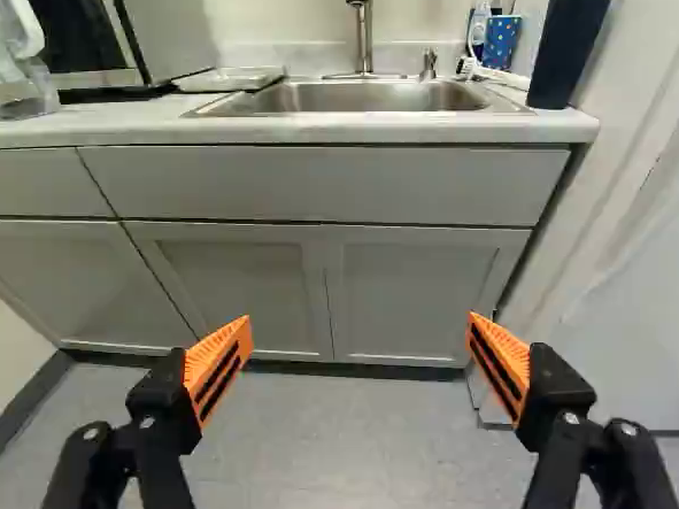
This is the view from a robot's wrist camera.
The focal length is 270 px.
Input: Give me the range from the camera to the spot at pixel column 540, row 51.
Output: 0.456 m
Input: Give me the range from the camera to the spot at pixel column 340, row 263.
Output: 0.694 m
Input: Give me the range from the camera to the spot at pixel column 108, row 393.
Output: 0.964 m
